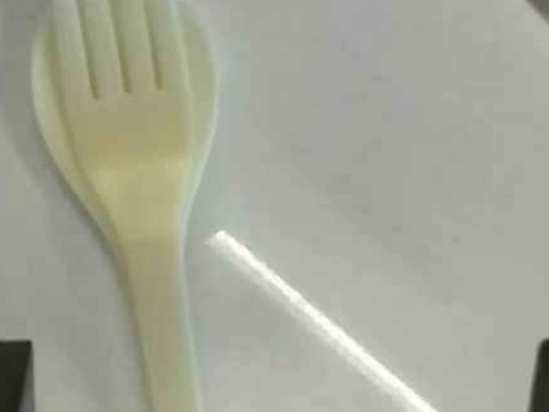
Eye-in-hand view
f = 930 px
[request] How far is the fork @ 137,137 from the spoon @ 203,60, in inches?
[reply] 0.8 in.
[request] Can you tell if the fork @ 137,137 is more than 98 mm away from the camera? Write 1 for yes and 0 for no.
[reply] 1
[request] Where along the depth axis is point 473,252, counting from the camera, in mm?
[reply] 212 mm.
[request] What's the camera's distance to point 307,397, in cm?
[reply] 21.3 cm.
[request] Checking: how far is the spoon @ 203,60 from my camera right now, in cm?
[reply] 18.8 cm.
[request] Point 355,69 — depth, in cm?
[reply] 19.5 cm.
